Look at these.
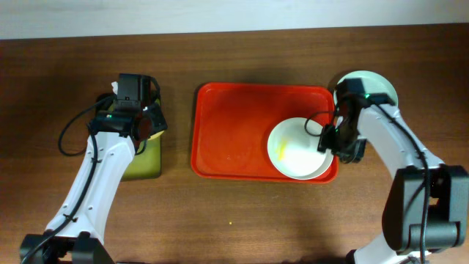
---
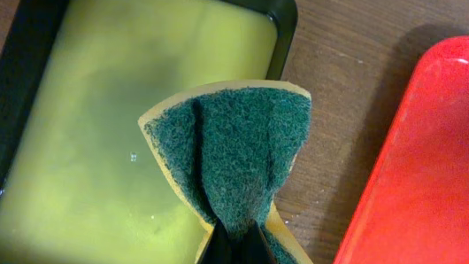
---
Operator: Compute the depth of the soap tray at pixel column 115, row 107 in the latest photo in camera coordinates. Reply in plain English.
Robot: Estimated at 235 mm.
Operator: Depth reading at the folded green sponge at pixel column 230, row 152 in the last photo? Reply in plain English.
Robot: 101 mm or so.
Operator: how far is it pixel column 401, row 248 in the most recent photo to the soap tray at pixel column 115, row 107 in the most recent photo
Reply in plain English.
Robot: Roughly 266 mm.
